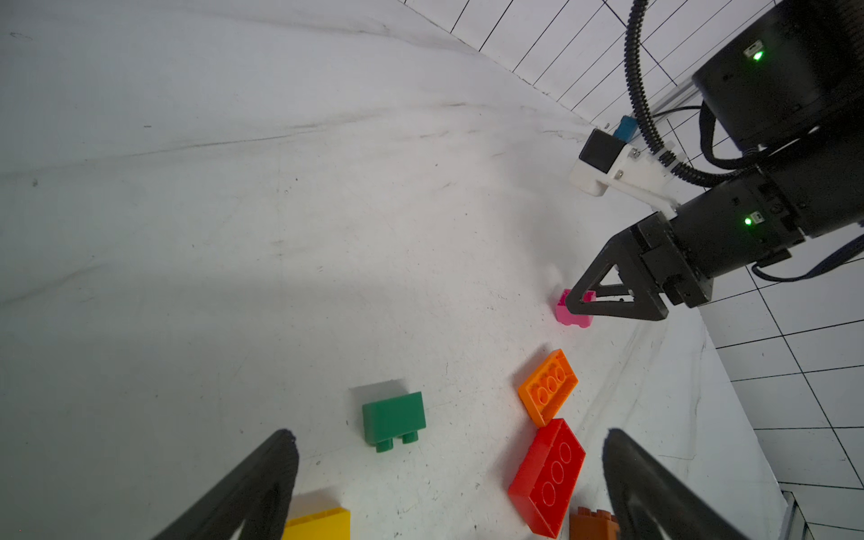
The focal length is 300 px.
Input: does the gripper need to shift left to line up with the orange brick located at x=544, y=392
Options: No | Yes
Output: No
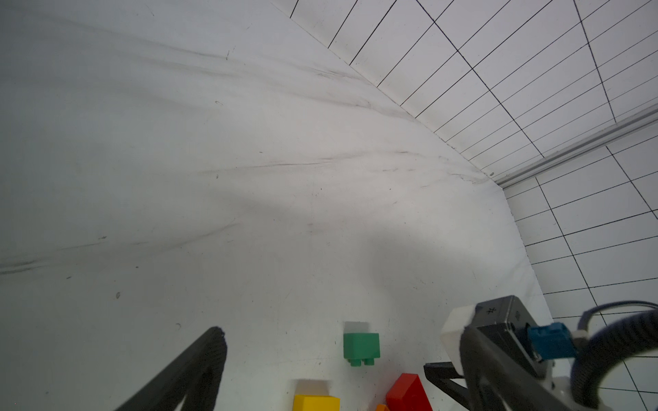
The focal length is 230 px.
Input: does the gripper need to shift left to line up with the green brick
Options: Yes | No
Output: No
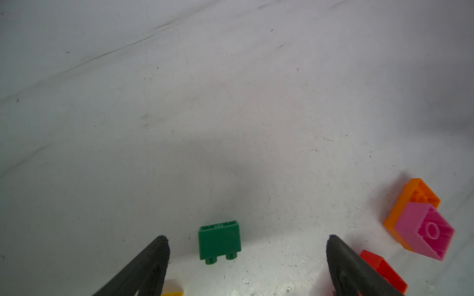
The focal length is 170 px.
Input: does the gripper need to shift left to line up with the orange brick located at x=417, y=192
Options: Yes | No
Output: No
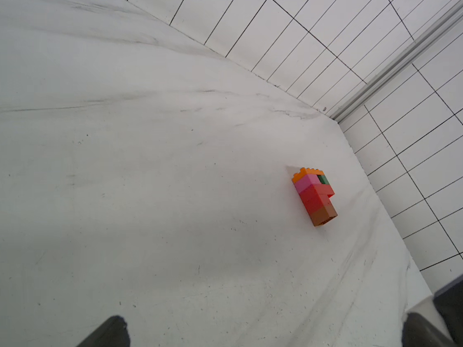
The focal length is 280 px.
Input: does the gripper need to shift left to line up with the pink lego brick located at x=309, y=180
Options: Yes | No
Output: No
